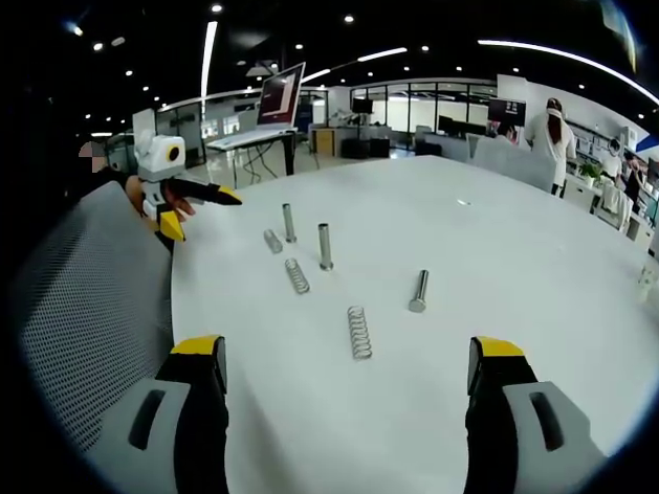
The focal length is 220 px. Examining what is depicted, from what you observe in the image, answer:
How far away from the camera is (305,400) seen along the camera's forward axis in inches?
5.35

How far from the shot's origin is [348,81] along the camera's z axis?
16.509ft

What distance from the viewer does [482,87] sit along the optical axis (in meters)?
3.057

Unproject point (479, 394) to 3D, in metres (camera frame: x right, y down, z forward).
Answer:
(0.048, 0.049, 0.048)

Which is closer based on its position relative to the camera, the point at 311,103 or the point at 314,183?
the point at 314,183

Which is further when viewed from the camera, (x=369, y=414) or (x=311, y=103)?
(x=311, y=103)

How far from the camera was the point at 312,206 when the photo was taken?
0.464 meters

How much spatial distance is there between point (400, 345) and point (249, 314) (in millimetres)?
152

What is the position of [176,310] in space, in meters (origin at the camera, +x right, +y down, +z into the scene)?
(-0.187, 0.077, 0.215)

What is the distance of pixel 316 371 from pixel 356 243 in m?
0.206

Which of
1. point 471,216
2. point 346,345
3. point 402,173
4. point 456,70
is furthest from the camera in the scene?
point 456,70

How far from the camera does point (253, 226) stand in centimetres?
39.7

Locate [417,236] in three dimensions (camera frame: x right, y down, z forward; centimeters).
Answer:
(14.1, -1.8, 33.7)

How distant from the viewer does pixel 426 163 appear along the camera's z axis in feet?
2.909

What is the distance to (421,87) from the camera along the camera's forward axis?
415.8 centimetres

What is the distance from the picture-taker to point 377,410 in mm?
124

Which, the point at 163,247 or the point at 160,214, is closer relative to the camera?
the point at 160,214

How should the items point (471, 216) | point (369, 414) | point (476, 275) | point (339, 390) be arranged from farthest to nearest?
point (471, 216) > point (476, 275) > point (339, 390) > point (369, 414)

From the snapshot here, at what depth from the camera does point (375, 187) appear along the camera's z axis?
1.847 feet

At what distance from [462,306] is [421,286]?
5.2cm

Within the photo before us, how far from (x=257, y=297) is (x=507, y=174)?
4.009ft

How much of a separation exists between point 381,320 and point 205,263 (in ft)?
0.860

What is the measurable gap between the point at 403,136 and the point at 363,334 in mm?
5700
